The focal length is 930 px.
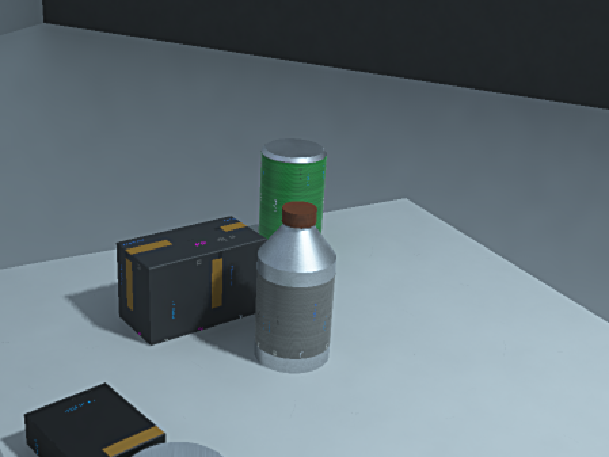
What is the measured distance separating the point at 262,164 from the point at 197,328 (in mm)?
240

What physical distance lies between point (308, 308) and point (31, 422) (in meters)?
0.246

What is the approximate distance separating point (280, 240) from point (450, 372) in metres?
0.202

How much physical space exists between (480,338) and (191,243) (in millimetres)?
295

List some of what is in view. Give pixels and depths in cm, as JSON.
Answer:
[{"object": "box", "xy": [187, 278], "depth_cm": 85.1}]

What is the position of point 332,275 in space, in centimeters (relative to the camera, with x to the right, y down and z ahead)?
(2.5, 4.2, 80.8)

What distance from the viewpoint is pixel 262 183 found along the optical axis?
1.049 meters

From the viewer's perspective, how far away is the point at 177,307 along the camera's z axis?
85.5cm

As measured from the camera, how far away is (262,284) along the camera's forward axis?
2.641ft

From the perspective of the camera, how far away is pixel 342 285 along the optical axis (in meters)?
0.985

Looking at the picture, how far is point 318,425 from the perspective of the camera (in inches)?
29.75

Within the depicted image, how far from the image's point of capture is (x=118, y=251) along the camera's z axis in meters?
0.866

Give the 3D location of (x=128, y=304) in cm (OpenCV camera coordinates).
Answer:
(-16.7, 7.2, 87.5)

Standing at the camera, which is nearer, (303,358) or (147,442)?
(147,442)

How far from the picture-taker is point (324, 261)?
0.795m

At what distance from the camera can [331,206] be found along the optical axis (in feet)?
9.310
